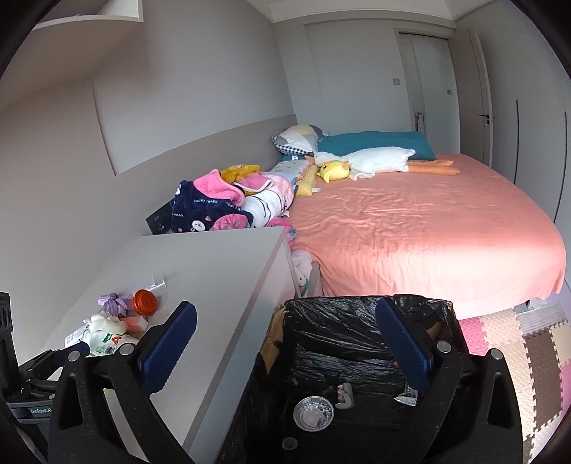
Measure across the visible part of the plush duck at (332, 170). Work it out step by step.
Physical span ≈ 21.3 cm
Endpoints: (318, 173), (349, 168)
Span in pixels = √((349 − 318)² + (173 − 168)²) = 31 px
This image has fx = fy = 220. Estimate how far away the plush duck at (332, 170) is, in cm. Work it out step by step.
Depth = focal length × physical span / span in pixels = 220 × 21.3 / 31 = 151.2 cm
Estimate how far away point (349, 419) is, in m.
0.318
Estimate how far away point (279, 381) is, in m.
0.358
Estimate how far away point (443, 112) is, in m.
2.676
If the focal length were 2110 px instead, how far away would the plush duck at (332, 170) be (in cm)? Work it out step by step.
Depth = focal length × physical span / span in pixels = 2110 × 21.3 / 31 = 1449.8 cm
